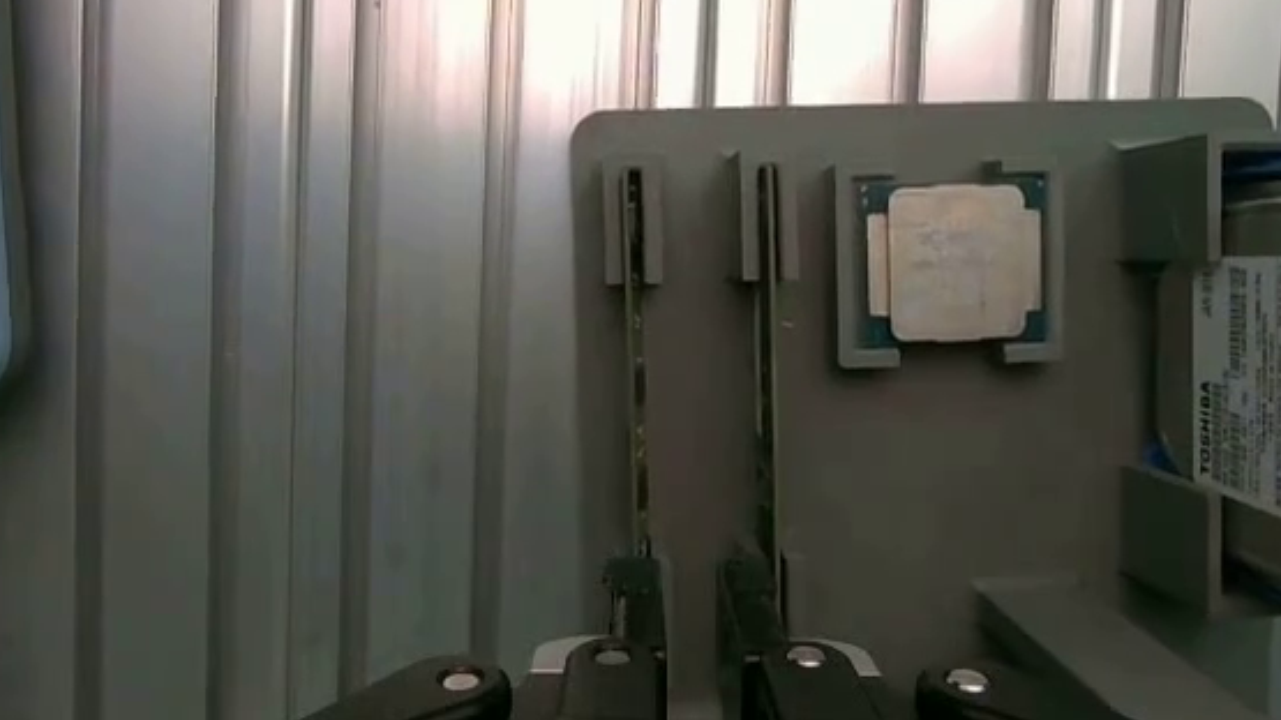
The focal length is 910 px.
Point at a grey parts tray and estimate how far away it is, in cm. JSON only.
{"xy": [940, 465], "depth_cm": 26.7}
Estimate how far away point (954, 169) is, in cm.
26.4
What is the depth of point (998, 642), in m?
0.27
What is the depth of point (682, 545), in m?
0.27
